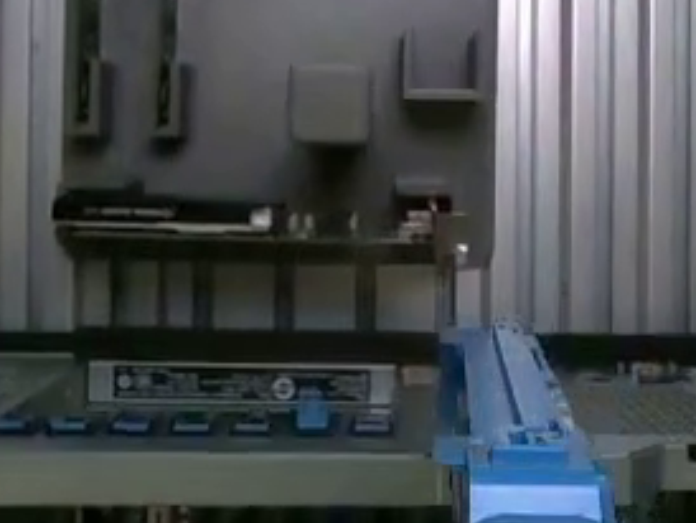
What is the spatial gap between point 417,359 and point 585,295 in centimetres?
9.0

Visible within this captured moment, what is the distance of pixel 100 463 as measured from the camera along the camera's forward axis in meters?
0.329

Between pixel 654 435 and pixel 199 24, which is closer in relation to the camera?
pixel 654 435

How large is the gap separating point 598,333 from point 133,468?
240 millimetres

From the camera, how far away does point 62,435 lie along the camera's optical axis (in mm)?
347

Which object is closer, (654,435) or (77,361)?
(654,435)

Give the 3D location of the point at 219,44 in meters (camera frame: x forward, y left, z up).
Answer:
(0.476, 0.060, 0.103)

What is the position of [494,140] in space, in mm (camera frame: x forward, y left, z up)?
(480, -71, 59)

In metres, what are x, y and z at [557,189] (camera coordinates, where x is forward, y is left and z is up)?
(0.487, -0.104, 0.036)

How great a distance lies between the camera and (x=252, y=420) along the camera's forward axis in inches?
14.39

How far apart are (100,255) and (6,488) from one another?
17.9 cm

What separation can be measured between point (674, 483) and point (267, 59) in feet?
0.870

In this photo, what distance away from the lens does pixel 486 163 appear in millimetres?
481

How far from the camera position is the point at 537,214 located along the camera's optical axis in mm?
488

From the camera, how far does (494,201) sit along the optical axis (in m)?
0.483

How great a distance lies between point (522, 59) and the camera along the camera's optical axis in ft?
1.581

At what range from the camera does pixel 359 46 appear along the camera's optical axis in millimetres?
475

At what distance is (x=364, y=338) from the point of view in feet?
1.571

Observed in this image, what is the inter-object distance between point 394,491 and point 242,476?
0.049 meters

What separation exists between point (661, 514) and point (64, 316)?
0.301m
